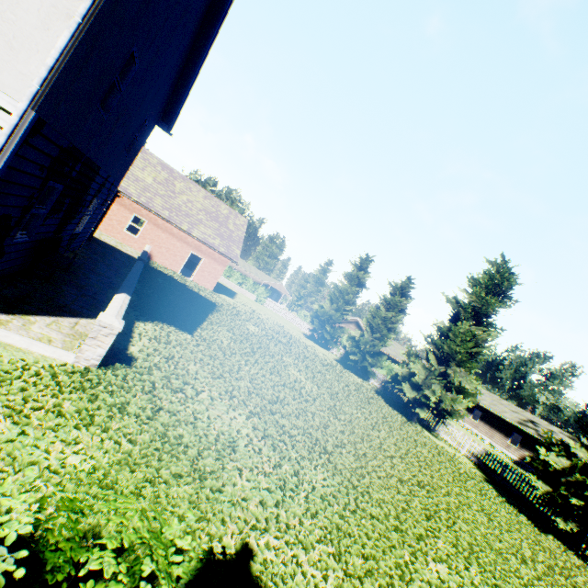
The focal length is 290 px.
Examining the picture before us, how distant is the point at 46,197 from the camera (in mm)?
7152

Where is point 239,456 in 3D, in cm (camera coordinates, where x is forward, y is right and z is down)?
(576, -107, 318)

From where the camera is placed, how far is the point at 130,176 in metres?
23.0

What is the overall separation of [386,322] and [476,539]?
19749 mm

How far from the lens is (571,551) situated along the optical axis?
12812 millimetres

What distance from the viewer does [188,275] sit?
2817cm

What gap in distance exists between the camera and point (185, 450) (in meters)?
4.94

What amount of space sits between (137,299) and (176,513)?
9.32m

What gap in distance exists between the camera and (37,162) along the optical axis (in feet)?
17.7

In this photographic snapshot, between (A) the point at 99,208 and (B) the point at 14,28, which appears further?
(A) the point at 99,208

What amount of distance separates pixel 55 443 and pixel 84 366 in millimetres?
1978

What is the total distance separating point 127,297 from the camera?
796 centimetres

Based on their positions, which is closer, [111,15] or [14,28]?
[14,28]

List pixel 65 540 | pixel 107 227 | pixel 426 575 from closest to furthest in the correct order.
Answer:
pixel 65 540 → pixel 426 575 → pixel 107 227

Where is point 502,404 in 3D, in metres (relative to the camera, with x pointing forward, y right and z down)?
(40.75, 28.84, 15.34)

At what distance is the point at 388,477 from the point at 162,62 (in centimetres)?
1428

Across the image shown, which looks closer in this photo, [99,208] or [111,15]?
[111,15]

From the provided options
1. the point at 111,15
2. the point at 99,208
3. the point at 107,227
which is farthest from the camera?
the point at 107,227

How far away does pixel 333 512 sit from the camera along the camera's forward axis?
5.69 meters

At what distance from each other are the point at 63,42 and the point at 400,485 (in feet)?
40.3

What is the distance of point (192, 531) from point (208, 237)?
23.7m

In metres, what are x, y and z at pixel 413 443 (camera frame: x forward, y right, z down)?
(15.10, 6.16, 7.67)

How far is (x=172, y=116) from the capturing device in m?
13.4
